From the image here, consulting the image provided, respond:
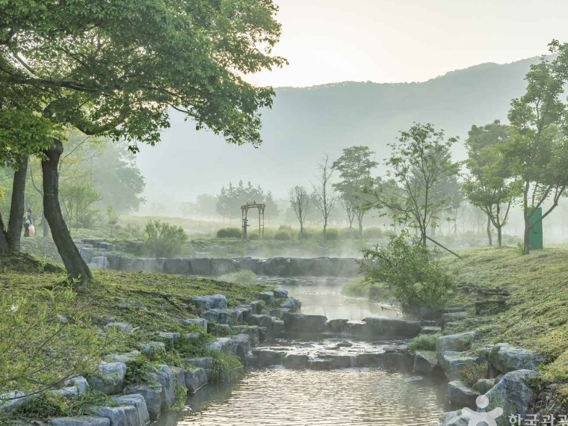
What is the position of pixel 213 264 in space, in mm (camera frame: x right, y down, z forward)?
(-3385, 2488, 29932)

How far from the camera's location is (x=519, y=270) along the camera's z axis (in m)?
18.0

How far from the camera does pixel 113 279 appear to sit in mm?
14936

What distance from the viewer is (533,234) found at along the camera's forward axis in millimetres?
25951

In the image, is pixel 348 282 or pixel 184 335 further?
pixel 348 282

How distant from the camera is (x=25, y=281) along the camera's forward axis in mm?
12285

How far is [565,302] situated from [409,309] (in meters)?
5.45

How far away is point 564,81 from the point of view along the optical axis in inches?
920

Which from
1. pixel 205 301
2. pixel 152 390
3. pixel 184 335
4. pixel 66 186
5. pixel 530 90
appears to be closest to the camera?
pixel 152 390

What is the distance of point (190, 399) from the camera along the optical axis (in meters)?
9.17

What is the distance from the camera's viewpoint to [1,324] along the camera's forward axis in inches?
245

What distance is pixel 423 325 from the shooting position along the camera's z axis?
14.5 m

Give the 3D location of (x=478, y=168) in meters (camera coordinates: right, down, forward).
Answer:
(9.70, -2.22, 31.70)

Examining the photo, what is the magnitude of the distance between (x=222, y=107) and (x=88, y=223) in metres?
30.8

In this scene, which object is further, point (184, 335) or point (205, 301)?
point (205, 301)

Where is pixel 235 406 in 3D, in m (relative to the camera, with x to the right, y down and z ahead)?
(-0.69, 2.74, 8.83)

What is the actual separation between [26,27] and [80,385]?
666 cm

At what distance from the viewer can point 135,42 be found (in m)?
11.8

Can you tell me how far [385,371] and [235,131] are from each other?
5.76m

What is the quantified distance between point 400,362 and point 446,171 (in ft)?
47.0

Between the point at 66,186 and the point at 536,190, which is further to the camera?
the point at 66,186

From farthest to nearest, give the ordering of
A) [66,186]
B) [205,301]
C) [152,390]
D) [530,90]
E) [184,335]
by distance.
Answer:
[66,186]
[530,90]
[205,301]
[184,335]
[152,390]

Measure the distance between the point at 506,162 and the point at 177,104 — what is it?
18084 millimetres
